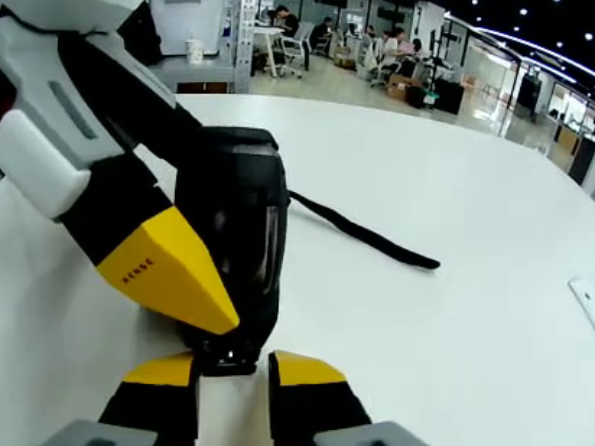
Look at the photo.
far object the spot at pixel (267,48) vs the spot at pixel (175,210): spot at pixel (267,48)
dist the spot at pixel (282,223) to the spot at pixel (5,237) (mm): 201
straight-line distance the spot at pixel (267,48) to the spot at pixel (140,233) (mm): 4160
